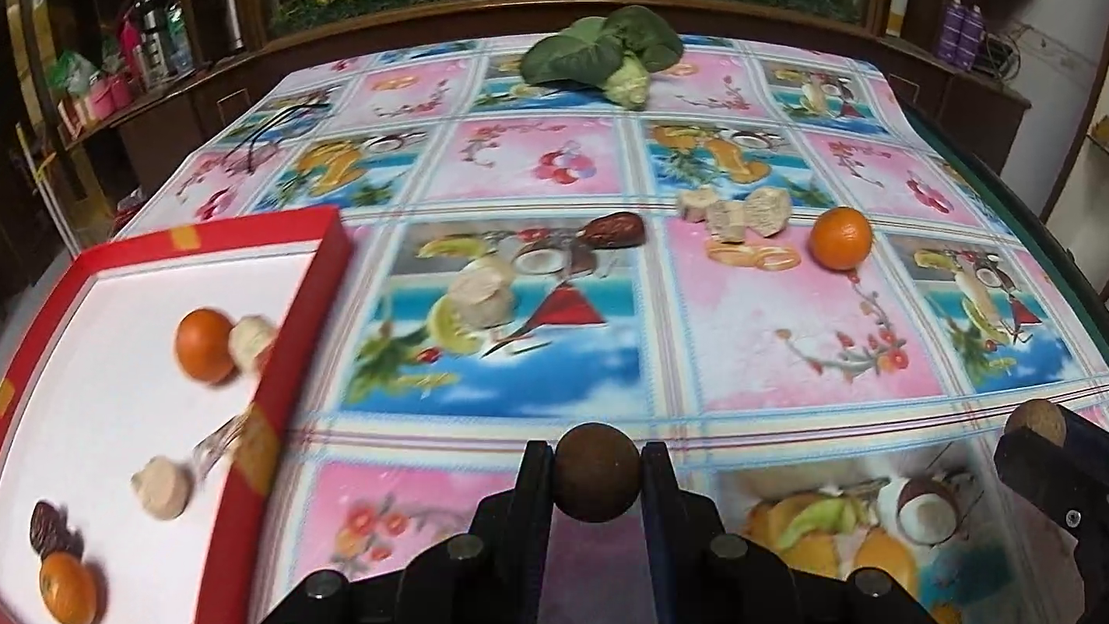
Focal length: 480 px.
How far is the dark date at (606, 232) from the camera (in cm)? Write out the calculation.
Actual size ≈ 3.3 cm
Edges: (578, 236), (644, 227)
Size in the image = √((644 − 578)² + (236 − 227)²) = 67 px
Distance from the camera = focal length × actual size ÷ size in the image = 480 × 3.3 ÷ 67 = 23.6 cm
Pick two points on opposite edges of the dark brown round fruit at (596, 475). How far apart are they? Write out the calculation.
Actual size ≈ 2.5 cm
Edges: (596, 423), (596, 523)
Size in the image = 523 − 423 = 100 px
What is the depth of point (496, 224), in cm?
25.4
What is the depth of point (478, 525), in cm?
8.8
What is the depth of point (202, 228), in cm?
21.3
